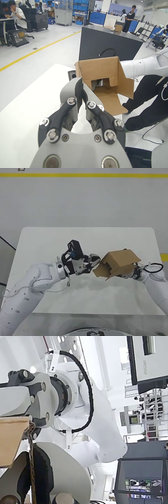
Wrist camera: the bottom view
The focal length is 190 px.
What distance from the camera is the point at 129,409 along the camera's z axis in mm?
7572

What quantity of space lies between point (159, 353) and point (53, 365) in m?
0.711

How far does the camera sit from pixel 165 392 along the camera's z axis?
6.990 m

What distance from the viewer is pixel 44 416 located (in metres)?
0.243

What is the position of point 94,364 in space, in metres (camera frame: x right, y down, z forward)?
(0.329, -2.106, 7.948)

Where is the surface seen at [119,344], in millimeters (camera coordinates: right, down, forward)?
(1181, -2651, 7571)

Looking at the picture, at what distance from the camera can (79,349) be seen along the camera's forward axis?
305.82 inches

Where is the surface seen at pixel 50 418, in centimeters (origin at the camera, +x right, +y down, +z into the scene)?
(-4.9, -0.1, 26.4)

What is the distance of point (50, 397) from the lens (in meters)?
0.263

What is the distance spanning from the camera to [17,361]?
5995 mm

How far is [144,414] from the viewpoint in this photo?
721.4 centimetres

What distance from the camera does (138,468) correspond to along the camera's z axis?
15.873 ft

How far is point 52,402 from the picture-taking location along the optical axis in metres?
0.268
